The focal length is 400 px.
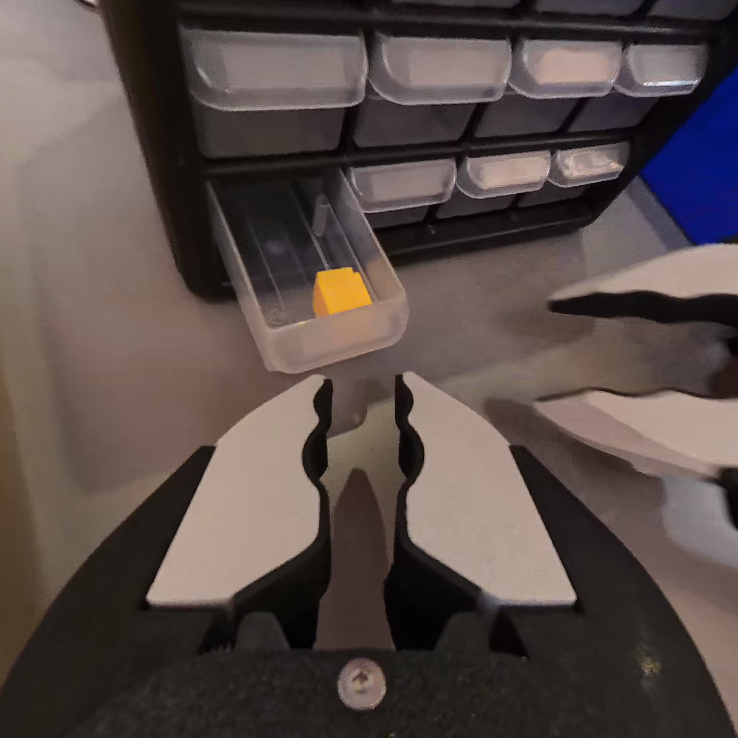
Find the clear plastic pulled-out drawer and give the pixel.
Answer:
(335, 334)

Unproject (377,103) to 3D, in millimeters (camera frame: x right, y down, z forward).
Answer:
(3, -96, 157)

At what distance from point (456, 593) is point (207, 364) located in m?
0.157

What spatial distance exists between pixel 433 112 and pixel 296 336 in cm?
11.0

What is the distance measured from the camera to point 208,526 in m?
0.071

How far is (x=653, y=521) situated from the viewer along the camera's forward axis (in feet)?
0.654

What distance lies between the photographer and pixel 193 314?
19.5 centimetres

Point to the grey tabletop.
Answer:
(48, 344)

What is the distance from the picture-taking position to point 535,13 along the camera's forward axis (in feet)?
0.508

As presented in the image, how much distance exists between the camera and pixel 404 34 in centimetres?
14.0

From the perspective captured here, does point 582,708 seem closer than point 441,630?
Yes

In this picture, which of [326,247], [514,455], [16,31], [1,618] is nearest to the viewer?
[514,455]

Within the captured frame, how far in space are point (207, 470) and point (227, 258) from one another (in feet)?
0.328

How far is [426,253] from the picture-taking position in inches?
9.18

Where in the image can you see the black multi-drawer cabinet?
[147,137]

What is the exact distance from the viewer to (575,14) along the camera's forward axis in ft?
0.535

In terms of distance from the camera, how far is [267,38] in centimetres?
12.3

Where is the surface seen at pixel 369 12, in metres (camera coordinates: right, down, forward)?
(0.000, -0.104, 0.130)

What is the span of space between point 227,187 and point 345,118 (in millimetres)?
51
